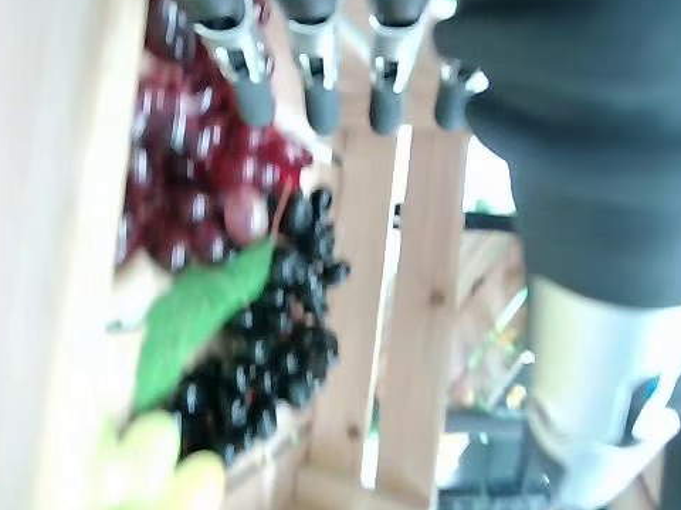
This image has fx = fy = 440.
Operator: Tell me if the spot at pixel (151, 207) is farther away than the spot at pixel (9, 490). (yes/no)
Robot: Yes.
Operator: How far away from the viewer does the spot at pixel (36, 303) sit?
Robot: 0.066 m.
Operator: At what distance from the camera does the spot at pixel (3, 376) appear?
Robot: 0.067 m.
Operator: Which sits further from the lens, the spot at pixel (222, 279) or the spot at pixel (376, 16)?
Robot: The spot at pixel (222, 279).
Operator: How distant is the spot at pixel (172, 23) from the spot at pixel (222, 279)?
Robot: 0.099 m.
